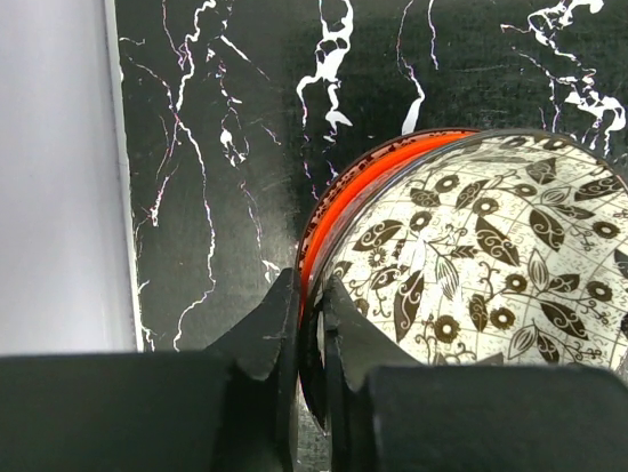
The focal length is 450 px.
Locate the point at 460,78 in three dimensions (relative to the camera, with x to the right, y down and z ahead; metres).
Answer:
(0.072, -0.077, 0.214)

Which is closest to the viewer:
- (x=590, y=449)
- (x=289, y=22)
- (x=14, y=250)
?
(x=590, y=449)

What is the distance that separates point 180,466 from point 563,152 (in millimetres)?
137

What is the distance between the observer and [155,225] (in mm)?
237

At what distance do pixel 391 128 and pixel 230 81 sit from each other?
0.08m

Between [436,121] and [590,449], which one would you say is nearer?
[590,449]

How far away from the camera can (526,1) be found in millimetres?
206

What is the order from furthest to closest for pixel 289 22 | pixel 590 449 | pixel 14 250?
1. pixel 289 22
2. pixel 14 250
3. pixel 590 449

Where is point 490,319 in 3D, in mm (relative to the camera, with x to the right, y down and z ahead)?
(65, 31, 164)

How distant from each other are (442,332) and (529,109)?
0.402 feet

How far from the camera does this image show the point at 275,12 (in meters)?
0.21

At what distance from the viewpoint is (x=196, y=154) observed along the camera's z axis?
23.0cm

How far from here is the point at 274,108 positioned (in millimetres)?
223

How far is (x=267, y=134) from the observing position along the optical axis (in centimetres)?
22.5

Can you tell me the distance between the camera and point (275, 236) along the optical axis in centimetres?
23.3

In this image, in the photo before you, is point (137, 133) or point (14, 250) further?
point (137, 133)

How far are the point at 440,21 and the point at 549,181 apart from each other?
0.363 ft

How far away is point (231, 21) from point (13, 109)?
0.348 feet

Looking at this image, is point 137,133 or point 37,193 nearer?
point 37,193

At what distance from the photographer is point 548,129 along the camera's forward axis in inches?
8.48

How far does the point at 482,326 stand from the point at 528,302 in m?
0.02

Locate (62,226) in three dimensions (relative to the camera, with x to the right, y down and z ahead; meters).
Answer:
(-0.125, -0.005, 0.222)

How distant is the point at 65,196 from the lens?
22.3 cm
